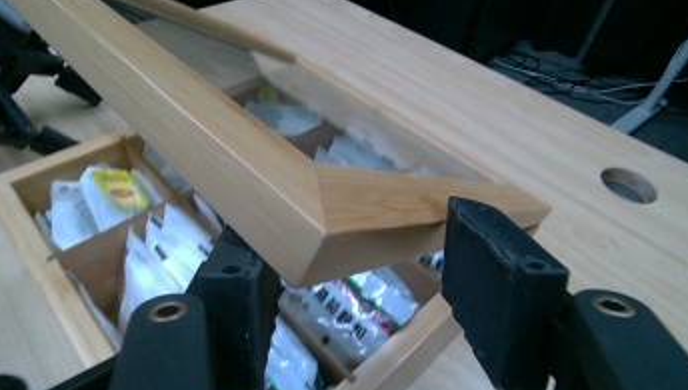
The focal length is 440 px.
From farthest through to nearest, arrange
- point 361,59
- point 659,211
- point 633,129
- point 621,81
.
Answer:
point 621,81 → point 633,129 → point 361,59 → point 659,211

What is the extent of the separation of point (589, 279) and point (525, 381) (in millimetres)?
296

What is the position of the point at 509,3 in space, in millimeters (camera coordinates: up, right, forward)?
(820, 702, 1886)

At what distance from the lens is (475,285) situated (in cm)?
8.5

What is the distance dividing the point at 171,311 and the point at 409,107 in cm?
43.4

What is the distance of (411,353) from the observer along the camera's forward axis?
0.190m

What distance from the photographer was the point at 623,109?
193.3 cm

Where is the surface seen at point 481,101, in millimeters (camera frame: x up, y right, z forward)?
(106, 154, 499)

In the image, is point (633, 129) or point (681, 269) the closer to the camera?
point (681, 269)

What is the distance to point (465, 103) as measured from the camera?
1.617ft

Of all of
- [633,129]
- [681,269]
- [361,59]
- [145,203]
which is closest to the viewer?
[145,203]

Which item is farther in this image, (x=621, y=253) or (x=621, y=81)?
(x=621, y=81)

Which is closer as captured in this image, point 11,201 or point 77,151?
point 11,201

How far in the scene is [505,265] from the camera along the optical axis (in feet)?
0.243

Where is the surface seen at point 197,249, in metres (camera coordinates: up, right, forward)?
(-0.027, -0.075, 0.218)

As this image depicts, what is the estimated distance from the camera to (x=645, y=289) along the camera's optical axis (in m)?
0.328

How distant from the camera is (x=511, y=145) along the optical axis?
0.443 m

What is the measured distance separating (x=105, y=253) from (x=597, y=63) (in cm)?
241.0

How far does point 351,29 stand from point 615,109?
69.64 inches

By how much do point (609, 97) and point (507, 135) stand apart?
1.876 m

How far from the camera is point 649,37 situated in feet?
6.609

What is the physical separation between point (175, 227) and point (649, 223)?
15.09 inches

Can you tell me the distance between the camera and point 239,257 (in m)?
0.076
